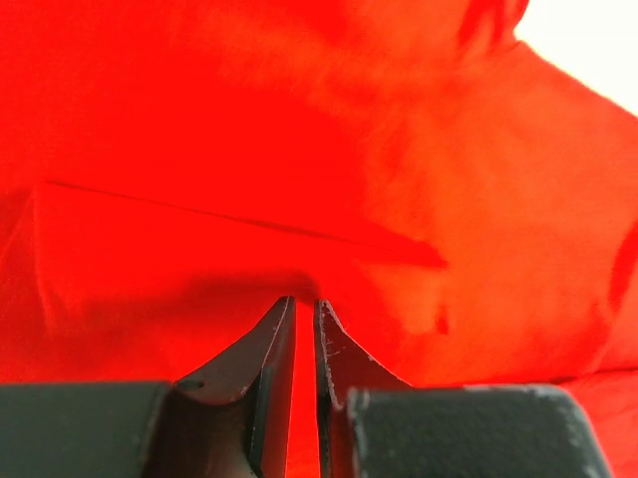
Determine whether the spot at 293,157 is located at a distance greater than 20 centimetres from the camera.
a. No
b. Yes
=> a. No
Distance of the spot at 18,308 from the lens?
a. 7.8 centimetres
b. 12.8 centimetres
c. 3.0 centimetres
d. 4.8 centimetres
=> b. 12.8 centimetres
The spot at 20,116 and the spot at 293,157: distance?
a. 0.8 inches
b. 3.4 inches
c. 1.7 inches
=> b. 3.4 inches
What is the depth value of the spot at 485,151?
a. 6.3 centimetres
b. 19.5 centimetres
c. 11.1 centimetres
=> b. 19.5 centimetres
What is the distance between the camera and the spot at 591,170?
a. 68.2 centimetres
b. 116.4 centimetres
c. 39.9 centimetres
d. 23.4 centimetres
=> d. 23.4 centimetres
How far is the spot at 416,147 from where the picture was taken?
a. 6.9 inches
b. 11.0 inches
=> a. 6.9 inches
